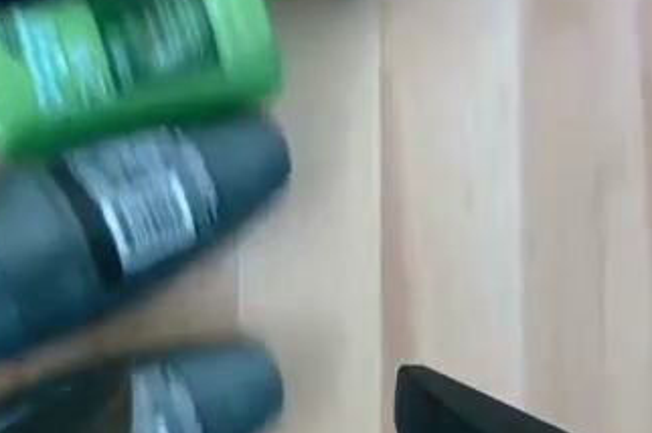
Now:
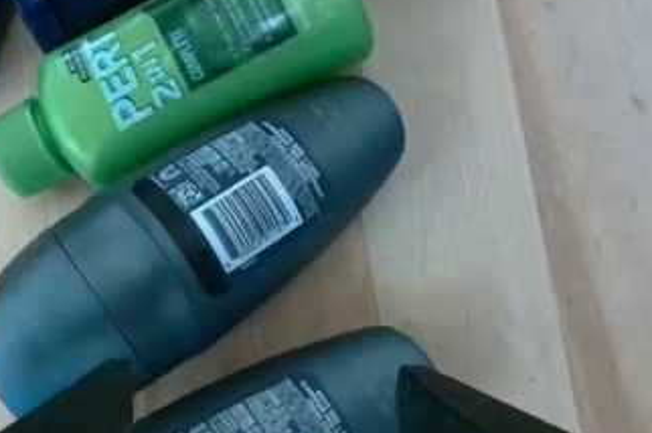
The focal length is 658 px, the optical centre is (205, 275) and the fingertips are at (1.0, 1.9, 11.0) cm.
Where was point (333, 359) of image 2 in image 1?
[201, 358]
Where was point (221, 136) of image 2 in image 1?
[136, 137]
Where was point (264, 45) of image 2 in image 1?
[189, 64]
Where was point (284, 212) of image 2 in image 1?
[180, 217]
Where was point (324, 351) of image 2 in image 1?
[192, 348]
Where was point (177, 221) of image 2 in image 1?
[87, 208]
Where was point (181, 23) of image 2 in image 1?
[119, 26]
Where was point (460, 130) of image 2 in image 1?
[332, 176]
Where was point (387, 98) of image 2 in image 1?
[281, 134]
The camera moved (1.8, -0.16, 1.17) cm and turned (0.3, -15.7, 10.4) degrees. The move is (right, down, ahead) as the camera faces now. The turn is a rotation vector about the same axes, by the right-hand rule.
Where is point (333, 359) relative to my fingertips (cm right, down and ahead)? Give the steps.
Same point in image 1: (201, 358)
Lens distortion: small
Without the rotation = (201, 358) rotated by (-0.3, 15.7, -10.4) degrees = (401, 347)
Parallax in x = 401 - 333 = 68 px
Pixels from centre = 401 - 205 = 196 px
Depth = (focal length * move right - pixels from centre * move ahead) / parallax = (658 * 1.8 - 196 * 1.17) / 68 = (1184.4 - 229.32) / 68 = 955.08 / 68 = 14.0 cm
Right of the camera = (x - centre x) * depth / focal length = (333 - 205) * 14.0 / 658 = 2.7 cm
Down from the camera = (y - centre y) * depth / focal length = (359 - 275) * 14.0 / 658 = 1.8 cm
Offset = (right, down, depth) - fingertips = (2.7, 1.8, 14.0) - (1.0, 1.9, 11.0) = (1.7, -0.1, 3.0) cm
Between the fingers? no
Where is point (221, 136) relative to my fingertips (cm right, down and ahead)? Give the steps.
Same point in image 1: (136, 137)
Lens distortion: small
Without the rotation = (136, 137) rotated by (-0.3, 15.7, -10.4) degrees = (293, 138)
Parallax in x = 293 - 221 = 72 px
Pixels from centre = 293 - 205 = 88 px
Depth = (focal length * move right - pixels from centre * move ahead) / parallax = (658 * 1.8 - 88 * 1.17) / 72 = (1184.4 - 102.96) / 72 = 1081.44 / 72 = 15.0 cm
Right of the camera = (x - centre x) * depth / focal length = (221 - 205) * 15.0 / 658 = 0.4 cm
Down from the camera = (y - centre y) * depth / focal length = (136 - 275) * 15.0 / 658 = -3.2 cm
Offset = (right, down, depth) - fingertips = (0.4, -3.2, 15.0) - (1.0, 1.9, 11.0) = (-0.6, -5.1, 4.0) cm
Between the fingers? no
